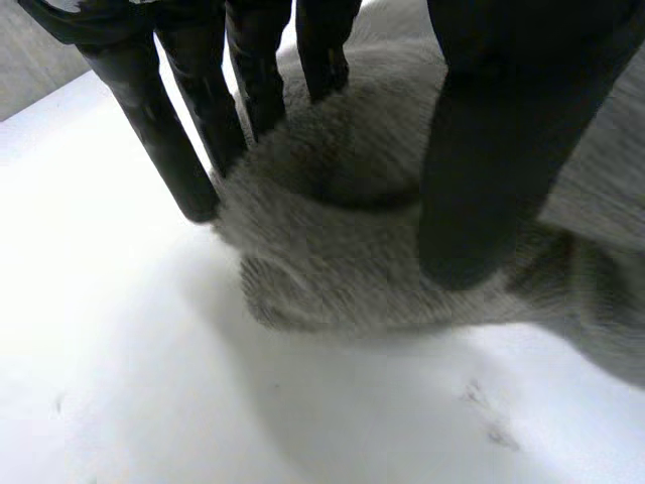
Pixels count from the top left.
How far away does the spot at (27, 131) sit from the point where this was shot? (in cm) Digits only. 48.1
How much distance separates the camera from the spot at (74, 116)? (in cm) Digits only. 47.3
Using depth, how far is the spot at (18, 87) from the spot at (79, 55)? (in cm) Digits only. 9.1
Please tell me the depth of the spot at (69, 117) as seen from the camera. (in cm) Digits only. 47.5
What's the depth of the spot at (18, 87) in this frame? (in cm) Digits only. 53.1
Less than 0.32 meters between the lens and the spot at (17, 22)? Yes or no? no
